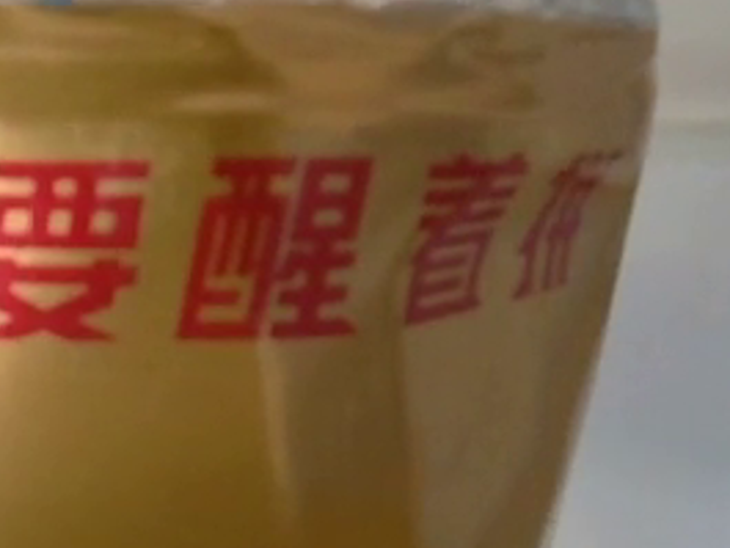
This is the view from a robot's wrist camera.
Let me know the depth of the spot at pixel column 599, row 461. [millimetres] Return JSON.
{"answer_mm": 435}
Let me know the depth of the spot at pixel column 673, row 72. [millimetres] Return JSON.
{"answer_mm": 513}
Let me know the depth of the spot at pixel column 607, row 348. [millimetres] Return JSON.
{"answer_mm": 463}
Let me know the depth of the spot at pixel column 84, row 17. [millimetres] Return JSON.
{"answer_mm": 53}
Let me know the depth of the spot at pixel column 706, row 136. [millimetres] Return JSON.
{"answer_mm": 520}
Let me know the depth of the spot at pixel column 701, row 513. [millimetres] Return JSON.
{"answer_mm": 416}
What's the distance from my viewpoint to the spot at pixel column 293, row 502? [millimetres] Return JSON.
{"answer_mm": 61}
Using depth, how far is the spot at pixel column 599, row 461 from the spot at pixel column 701, row 513? [millimetres] Return JSON.
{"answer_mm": 39}
